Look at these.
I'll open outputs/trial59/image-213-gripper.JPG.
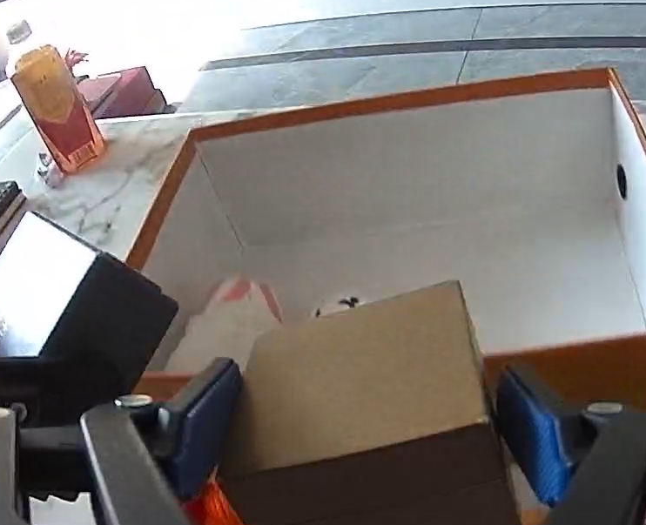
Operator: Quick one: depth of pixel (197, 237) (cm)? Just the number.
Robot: 43.6
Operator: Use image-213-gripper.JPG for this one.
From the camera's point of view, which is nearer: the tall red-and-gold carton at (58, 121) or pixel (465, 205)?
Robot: pixel (465, 205)
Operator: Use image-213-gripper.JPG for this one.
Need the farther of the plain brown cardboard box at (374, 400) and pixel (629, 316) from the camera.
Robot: pixel (629, 316)
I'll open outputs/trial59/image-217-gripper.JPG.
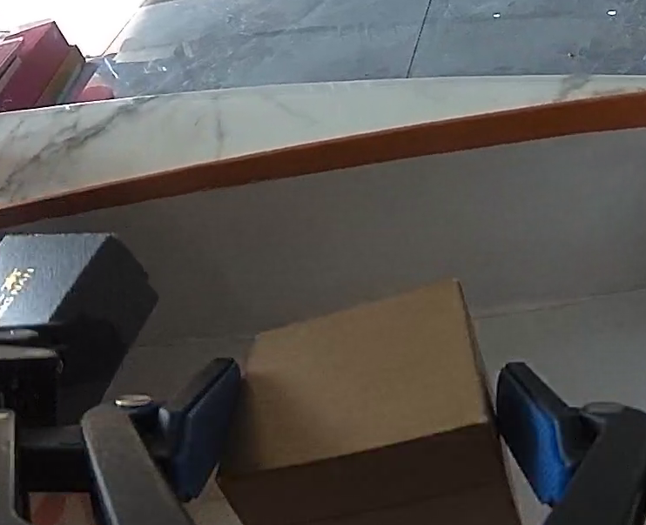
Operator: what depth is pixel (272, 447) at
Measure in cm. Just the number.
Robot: 11.8
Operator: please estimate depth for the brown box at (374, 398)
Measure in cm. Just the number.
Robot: 12.0
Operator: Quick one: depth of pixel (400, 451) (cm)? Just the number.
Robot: 11.0
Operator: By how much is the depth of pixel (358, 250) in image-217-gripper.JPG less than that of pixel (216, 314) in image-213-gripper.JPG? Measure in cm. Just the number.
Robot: 11.7
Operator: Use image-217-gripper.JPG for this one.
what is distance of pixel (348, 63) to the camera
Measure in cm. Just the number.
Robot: 110.4
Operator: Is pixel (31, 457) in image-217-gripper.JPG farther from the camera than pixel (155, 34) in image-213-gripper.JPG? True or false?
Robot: false
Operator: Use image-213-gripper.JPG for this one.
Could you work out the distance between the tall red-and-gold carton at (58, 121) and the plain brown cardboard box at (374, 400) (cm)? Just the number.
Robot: 64.0
